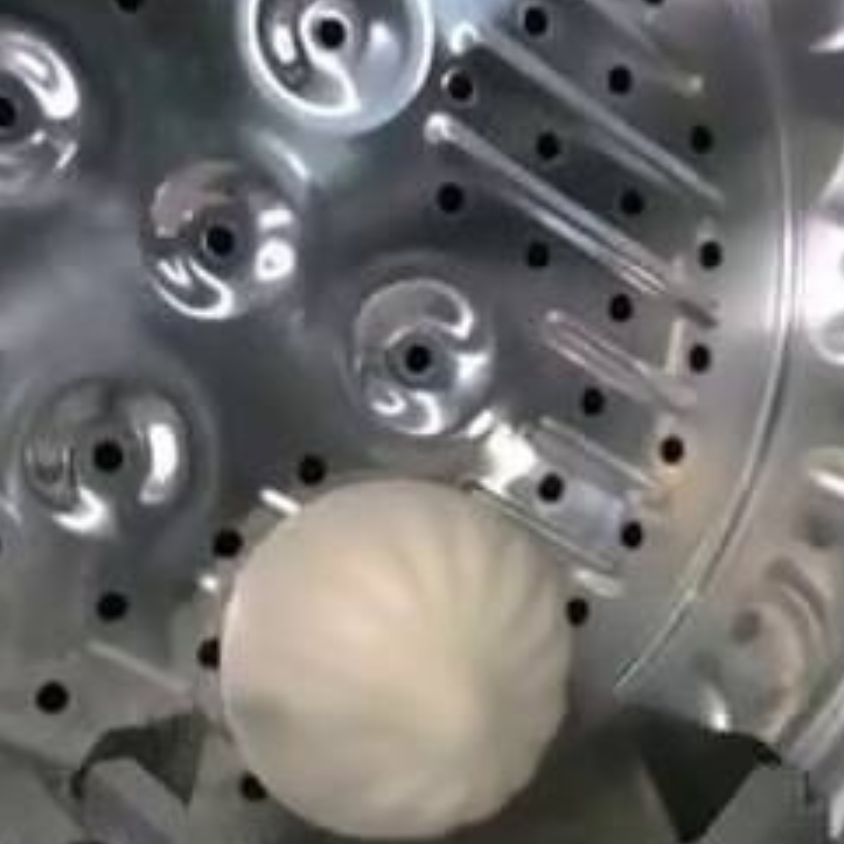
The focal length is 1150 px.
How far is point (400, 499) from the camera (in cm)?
24.0
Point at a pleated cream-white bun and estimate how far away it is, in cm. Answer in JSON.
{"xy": [397, 639], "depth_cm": 22.2}
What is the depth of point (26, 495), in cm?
23.8
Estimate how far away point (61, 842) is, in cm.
12.8
